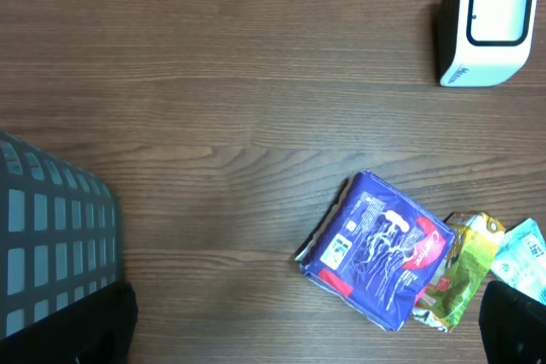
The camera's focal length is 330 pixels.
The off-center distance of the purple packet at <369, 258> from the gripper centerline is 6.8 cm right.
The left/right displacement of the yellow-green packet at <464, 267> relative to the tool tip is 17.3 cm right.
The approach depth from the fingertips to the yellow-green packet at <464, 267> is about 20.5 cm.
The lateral correction needed for the grey basket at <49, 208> is to the left.
Looking down the gripper's axis, the fingertips are behind the purple packet at <369, 258> by 19.8 cm.
